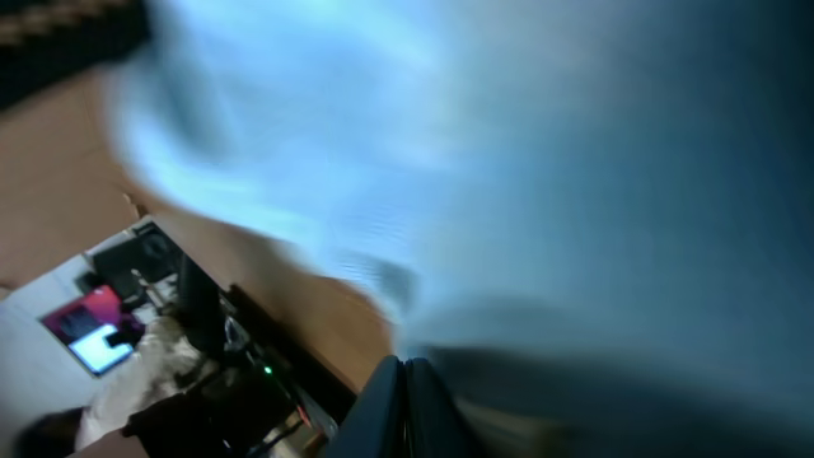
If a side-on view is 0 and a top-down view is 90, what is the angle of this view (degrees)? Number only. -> 31
